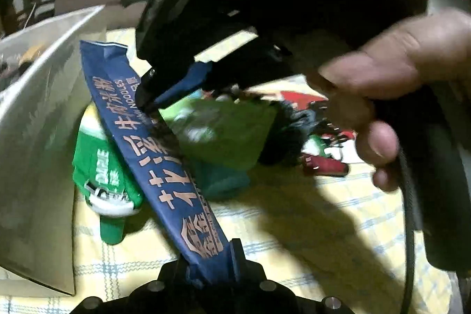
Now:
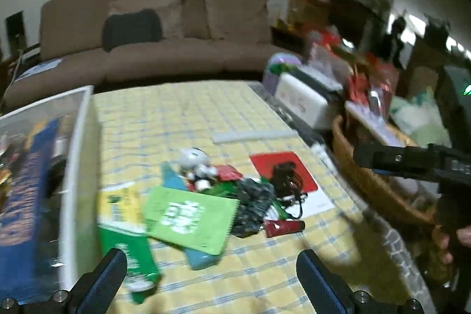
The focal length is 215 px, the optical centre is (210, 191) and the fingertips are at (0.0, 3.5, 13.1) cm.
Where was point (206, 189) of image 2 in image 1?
[228, 102]
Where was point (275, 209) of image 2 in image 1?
[314, 144]
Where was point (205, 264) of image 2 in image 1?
[223, 193]
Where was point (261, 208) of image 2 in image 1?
[301, 133]
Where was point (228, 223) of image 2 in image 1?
[261, 135]
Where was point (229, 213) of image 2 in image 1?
[262, 124]
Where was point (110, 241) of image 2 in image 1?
[84, 147]
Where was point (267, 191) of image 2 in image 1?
[307, 116]
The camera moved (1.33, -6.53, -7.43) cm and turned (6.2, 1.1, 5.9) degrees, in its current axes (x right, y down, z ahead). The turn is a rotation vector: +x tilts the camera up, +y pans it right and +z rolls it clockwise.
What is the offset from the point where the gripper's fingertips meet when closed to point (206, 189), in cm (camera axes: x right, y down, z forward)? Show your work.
In image 1: (228, 102)
Lens distortion: small
Corrected for the turn = (228, 102) rotated by (-6.2, -1.1, -5.9) degrees = (216, 127)
Disparity in y = 127 − 189 = -62 px
Pixels from centre = 127 − 191 = -64 px
Depth = (focal length × move down − pixels from centre × move ahead) ÷ disparity = (215 × (-6.53) − (-64) × (-7.43)) ÷ (-62) = (-1403.95 − 475.52) ÷ (-62) = -1879.47 ÷ (-62) = 30.3 cm
Right of the camera = (x − centre x) × depth ÷ focal length = (206 − 210) × 30.3 ÷ 215 = -0.6 cm
Down from the camera = (y − centre y) × depth ÷ focal length = (189 − 191) × 30.3 ÷ 215 = -0.3 cm
From the fingertips = (right, down, depth) − fingertips = (-0.6, -0.3, 30.3) − (0.0, 3.5, 13.1) = (-0.6, -3.8, 17.2) cm
Is that point where the fingertips would close? no
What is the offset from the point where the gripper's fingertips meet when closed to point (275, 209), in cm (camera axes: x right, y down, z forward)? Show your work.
In image 1: (314, 144)
Lens distortion: too large to triangulate
Estimated depth ≈ 29.5 cm
Right of the camera ≈ 9.2 cm
Down from the camera ≈ 2.5 cm
From the fingertips = (right, down, depth) − fingertips = (9.2, 2.5, 29.5) − (0.0, 3.5, 13.1) = (9.2, -1.0, 16.4) cm
Is that point where the fingertips would close? no
